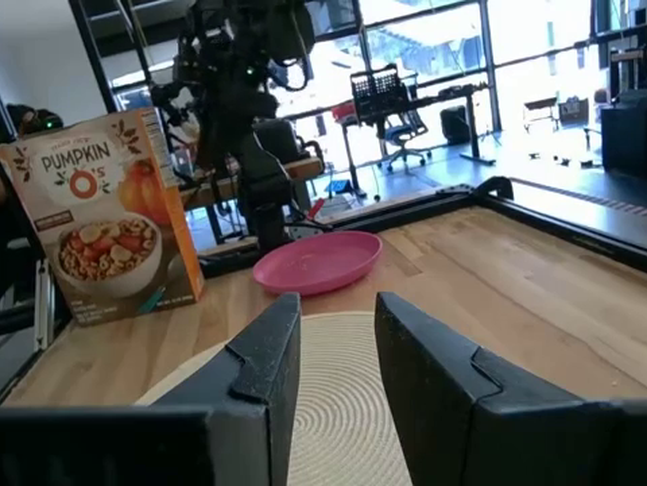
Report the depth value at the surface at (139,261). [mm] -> 627mm.
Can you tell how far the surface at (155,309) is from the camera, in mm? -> 653mm.
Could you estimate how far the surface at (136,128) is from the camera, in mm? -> 569mm.
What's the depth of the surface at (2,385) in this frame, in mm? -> 566mm.
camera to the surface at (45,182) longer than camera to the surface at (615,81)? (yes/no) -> No.
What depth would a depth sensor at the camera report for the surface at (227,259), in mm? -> 750mm.
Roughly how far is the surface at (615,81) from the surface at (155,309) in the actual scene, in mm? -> 4427mm.
